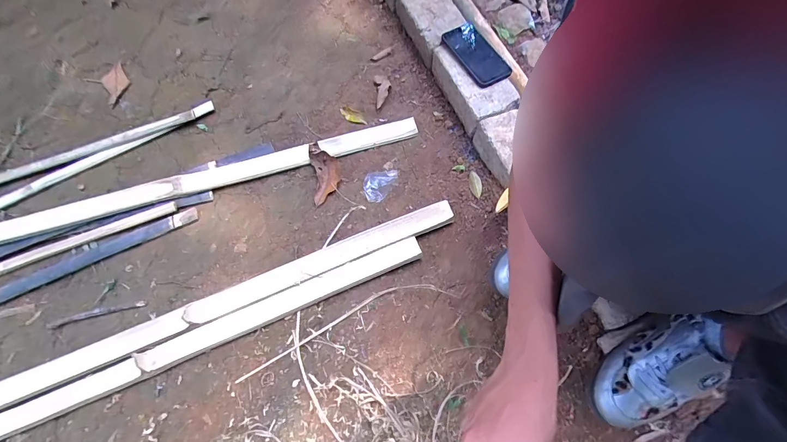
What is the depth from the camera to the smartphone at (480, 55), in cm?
75.9
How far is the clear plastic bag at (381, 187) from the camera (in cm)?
73.7
